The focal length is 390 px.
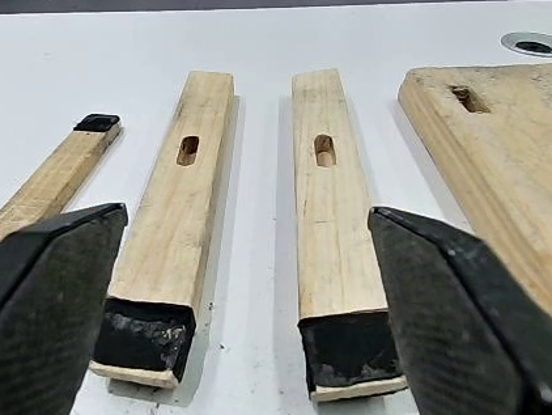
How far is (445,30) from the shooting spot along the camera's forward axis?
1.342 ft

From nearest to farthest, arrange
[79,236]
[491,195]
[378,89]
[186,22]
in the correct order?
[79,236]
[491,195]
[378,89]
[186,22]

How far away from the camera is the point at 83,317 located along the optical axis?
7.8 cm

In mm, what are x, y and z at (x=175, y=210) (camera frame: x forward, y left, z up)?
(186, 48, -1)

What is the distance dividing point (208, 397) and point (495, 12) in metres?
0.492

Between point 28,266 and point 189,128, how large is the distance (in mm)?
190

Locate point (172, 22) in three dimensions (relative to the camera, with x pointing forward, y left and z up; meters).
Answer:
(0.436, 0.117, 0.207)

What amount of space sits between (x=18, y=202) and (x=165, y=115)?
12.3 cm

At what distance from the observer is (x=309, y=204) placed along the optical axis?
0.191 metres

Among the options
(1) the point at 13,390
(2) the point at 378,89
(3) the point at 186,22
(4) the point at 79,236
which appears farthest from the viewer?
(3) the point at 186,22

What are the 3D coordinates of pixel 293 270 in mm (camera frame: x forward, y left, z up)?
(188, -8, -30)

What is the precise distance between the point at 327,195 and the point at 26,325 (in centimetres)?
15.2

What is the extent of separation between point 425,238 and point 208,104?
220 mm

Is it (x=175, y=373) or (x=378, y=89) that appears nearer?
(x=175, y=373)

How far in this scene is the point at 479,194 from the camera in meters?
0.202

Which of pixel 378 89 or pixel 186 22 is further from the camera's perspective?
pixel 186 22

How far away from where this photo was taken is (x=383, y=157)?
0.253 meters

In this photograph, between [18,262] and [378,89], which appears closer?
[18,262]

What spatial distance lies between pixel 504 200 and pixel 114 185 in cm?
20.8

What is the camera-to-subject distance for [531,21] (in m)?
0.424

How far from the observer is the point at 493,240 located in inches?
7.44

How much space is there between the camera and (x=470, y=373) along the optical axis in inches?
2.36

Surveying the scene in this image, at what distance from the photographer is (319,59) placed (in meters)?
0.363
